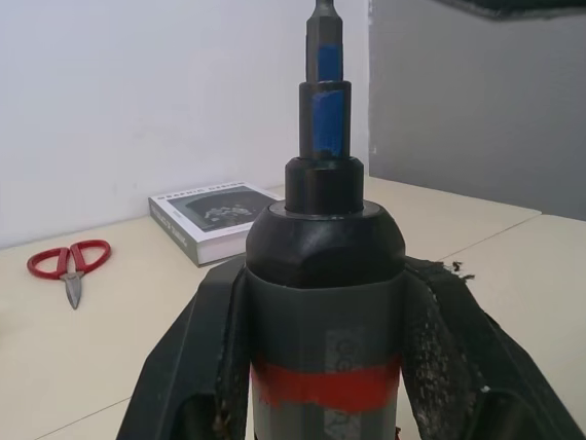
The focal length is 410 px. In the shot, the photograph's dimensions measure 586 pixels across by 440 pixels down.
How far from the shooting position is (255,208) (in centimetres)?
52.4

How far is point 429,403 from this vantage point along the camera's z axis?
0.229 feet

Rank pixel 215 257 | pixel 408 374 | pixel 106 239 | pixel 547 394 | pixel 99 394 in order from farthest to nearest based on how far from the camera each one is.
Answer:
pixel 106 239, pixel 215 257, pixel 99 394, pixel 408 374, pixel 547 394

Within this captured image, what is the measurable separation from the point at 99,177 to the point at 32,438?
409 millimetres

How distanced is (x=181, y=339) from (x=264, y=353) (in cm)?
2.1

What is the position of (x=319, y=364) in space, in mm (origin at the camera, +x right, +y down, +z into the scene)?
(5, 27, 77)

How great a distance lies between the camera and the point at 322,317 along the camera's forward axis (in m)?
0.075

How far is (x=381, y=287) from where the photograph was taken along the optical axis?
0.077m

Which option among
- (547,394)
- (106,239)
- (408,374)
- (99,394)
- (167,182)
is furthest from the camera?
(167,182)

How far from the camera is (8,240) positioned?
51.1cm

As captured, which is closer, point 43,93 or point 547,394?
point 547,394

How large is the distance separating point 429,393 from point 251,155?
0.654 m

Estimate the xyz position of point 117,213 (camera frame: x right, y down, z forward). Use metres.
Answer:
(-0.253, -0.009, 0.588)

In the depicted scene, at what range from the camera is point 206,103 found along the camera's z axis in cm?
63.0

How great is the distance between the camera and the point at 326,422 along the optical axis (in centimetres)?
8.0

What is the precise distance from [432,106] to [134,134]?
0.495 metres

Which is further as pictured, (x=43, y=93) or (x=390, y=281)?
(x=43, y=93)

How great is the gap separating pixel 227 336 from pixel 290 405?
2.6 cm

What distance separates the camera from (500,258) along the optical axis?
1.351 ft

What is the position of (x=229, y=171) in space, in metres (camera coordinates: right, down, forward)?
(-0.105, -0.081, 0.684)

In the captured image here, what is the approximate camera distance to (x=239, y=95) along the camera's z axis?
65.9cm

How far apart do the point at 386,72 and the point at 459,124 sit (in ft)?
0.575

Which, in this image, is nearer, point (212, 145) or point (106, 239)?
point (106, 239)
